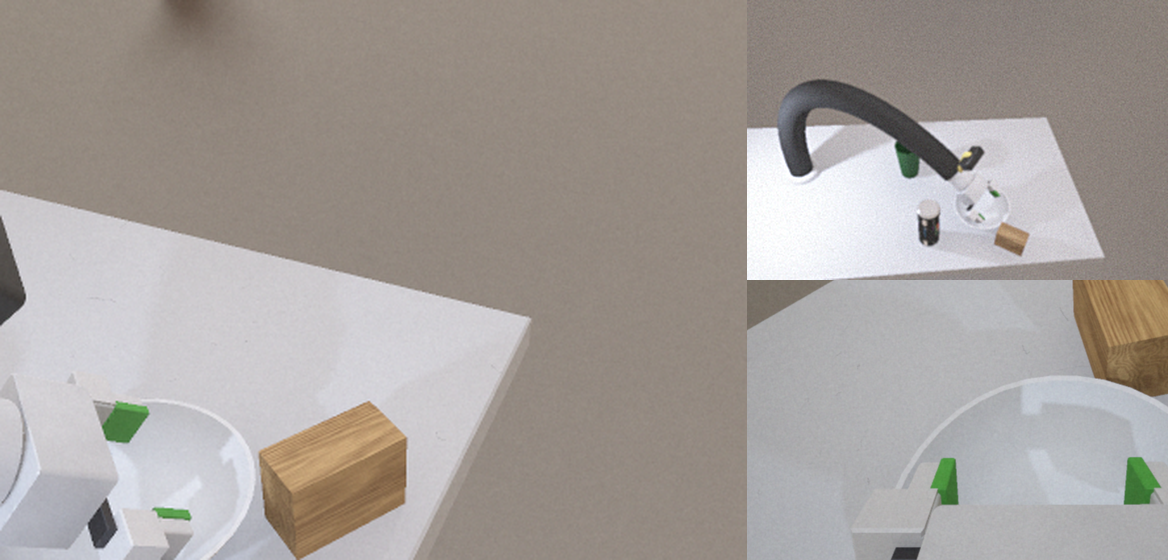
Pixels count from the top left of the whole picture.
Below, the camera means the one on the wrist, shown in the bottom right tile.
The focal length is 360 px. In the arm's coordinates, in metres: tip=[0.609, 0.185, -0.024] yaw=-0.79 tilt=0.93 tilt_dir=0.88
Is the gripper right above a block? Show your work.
Block: at (1128, 318)
Spot straight below the gripper: (1044, 498)
Error right in the image ≈ 0.047 m
Error up in the image ≈ 0.067 m
Image right, in the arm's axes = (cos(yaw), sin(yaw)) = (cos(-0.79), sin(-0.79)) = (0.704, -0.710)
Image up, in the arm's axes = (-sin(yaw), cos(yaw)) = (0.710, 0.704)
Move = error right × image right + error up × image up = 0.047 × (0.704, -0.710) + 0.067 × (0.710, 0.704) = (0.081, 0.014) m
Goal = tip + move = (0.609, 0.185) + (0.081, 0.014) = (0.690, 0.199) m
Distance to move = √(0.081² + 0.014²) = 0.082 m
Lined up (within 0.02 m)? 0.082 ≥ 0.02, so no
